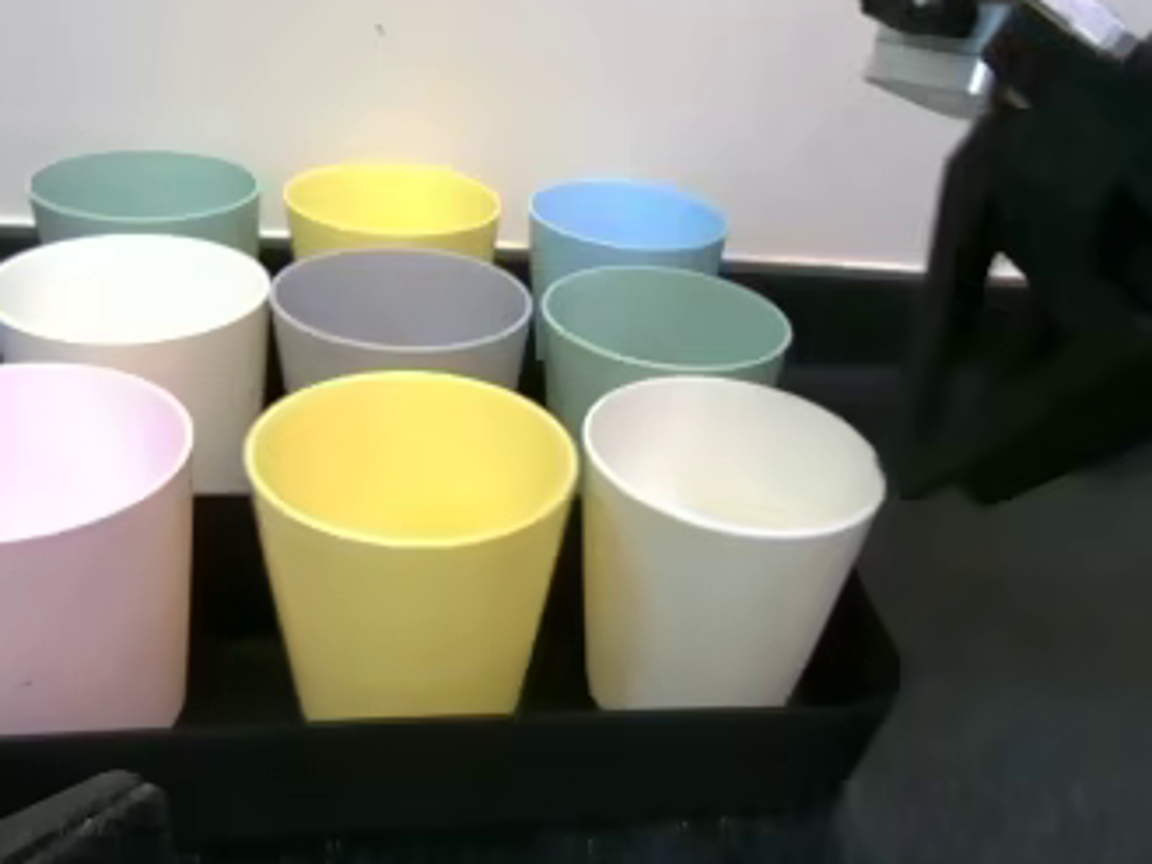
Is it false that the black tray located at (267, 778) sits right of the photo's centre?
yes

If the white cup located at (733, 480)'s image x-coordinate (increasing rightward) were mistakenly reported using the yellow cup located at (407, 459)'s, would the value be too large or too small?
too small

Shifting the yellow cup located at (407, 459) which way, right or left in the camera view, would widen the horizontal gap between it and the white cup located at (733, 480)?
left

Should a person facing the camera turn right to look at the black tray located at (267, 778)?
yes

